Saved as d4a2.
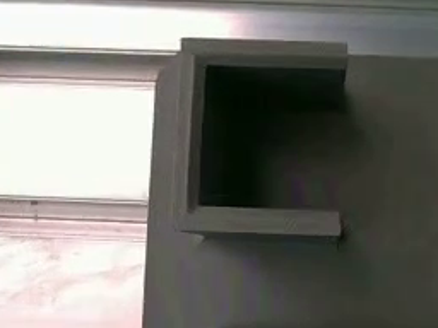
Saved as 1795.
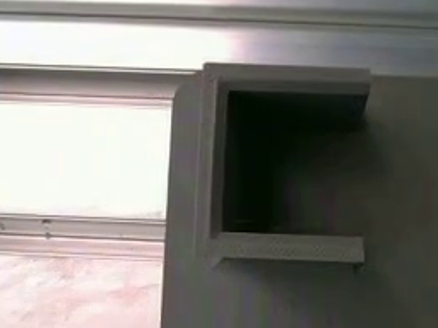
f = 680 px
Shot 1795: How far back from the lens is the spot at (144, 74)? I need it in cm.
18.8 cm

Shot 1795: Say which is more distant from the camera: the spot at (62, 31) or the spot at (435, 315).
the spot at (62, 31)

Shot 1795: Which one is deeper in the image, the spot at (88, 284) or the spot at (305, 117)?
the spot at (88, 284)

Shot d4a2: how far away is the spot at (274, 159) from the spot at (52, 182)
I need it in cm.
6.0 cm

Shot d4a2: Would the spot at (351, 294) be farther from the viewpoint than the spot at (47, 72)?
no

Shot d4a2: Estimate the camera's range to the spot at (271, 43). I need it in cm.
13.7 cm

